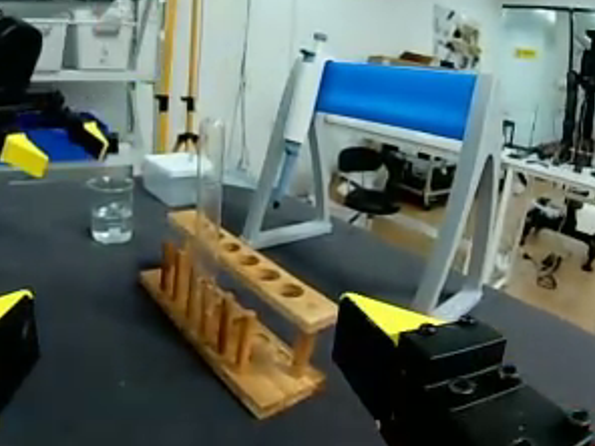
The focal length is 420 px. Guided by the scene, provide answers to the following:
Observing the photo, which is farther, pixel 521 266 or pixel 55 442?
pixel 521 266

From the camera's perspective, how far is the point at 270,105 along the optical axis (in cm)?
303.6

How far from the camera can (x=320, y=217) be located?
0.689 meters

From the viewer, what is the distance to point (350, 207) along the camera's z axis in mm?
2335

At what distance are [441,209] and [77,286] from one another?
11.382ft

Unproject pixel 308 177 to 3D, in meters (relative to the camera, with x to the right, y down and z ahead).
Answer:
(0.089, -0.353, 3.351)

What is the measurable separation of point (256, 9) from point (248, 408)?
2904 millimetres

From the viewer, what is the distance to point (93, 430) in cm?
25.9

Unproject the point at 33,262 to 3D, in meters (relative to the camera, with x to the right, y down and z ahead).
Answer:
(-0.325, 0.061, 0.458)

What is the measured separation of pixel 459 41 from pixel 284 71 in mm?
2694

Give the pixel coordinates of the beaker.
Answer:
(113, 209)

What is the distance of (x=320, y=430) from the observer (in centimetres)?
30.3

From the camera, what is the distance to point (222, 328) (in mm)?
345

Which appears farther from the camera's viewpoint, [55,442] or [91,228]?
[91,228]

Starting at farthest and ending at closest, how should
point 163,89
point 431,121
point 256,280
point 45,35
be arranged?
point 163,89 → point 45,35 → point 431,121 → point 256,280

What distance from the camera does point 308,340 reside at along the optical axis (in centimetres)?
32.3

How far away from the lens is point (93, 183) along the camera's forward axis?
535mm

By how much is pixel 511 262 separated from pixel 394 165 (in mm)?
1481
